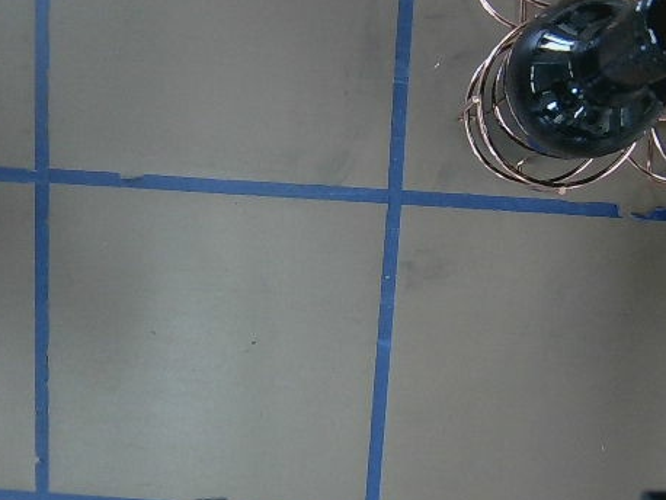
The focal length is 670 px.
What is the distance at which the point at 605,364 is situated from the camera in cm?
45.9

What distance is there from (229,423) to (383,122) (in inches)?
9.50

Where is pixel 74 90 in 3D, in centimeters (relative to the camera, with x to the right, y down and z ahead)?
(-17.4, -10.8, 47.2)

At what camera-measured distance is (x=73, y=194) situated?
481 mm

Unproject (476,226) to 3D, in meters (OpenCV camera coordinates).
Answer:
(0.098, -0.017, 0.456)

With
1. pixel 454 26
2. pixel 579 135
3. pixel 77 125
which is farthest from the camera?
pixel 77 125

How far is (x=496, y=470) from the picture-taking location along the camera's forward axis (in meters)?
0.477

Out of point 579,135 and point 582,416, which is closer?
point 579,135

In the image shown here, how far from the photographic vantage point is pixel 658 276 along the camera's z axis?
1.470ft

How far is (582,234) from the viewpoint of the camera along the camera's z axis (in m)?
0.450

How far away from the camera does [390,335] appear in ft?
1.548

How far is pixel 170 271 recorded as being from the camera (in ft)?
1.580

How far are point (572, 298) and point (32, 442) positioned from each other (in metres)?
0.404

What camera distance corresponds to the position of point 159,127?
46.9 centimetres

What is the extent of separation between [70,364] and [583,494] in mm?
383

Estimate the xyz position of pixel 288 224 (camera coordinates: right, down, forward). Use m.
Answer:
(-0.030, -0.018, 0.469)

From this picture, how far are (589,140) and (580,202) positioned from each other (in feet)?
0.551

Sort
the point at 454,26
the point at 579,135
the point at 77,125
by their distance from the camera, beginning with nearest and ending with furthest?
the point at 579,135
the point at 454,26
the point at 77,125

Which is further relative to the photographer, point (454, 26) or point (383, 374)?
point (383, 374)

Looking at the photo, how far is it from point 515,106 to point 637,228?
0.649 ft

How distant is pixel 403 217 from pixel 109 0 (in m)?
0.243

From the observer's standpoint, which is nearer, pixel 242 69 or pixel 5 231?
pixel 242 69

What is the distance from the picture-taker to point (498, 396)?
470 millimetres
